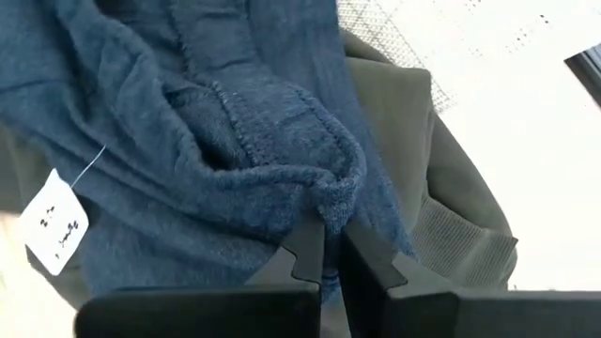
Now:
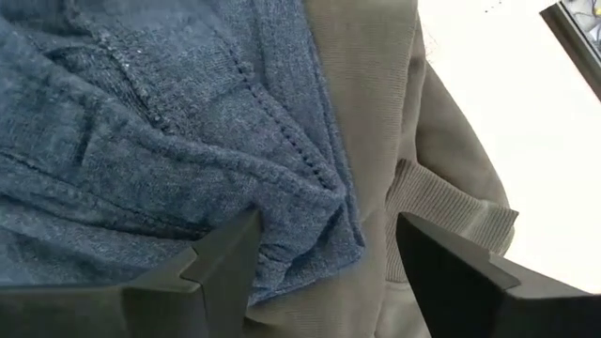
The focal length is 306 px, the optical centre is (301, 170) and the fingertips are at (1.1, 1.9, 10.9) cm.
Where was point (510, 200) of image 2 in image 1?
[511, 228]
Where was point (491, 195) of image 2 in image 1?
[494, 224]
